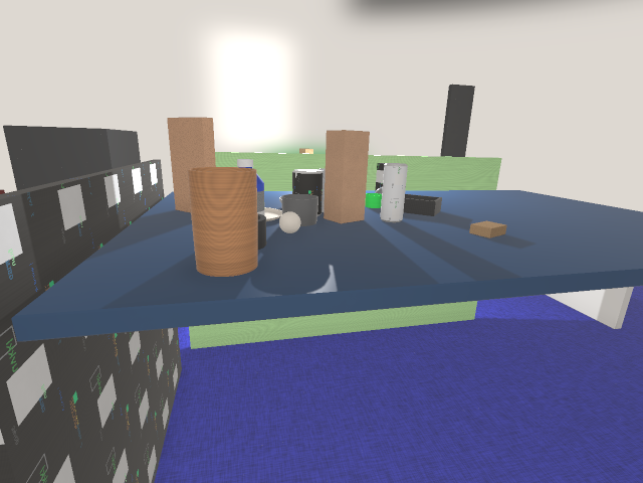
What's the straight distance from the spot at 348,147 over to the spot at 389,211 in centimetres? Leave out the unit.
17.7
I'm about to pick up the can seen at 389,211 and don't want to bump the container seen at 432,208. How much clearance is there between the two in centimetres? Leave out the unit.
8.9
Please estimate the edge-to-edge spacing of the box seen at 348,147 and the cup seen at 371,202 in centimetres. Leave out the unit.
13.7
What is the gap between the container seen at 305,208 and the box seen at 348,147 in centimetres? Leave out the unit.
3.0
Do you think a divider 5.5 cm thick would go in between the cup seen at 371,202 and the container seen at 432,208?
nope
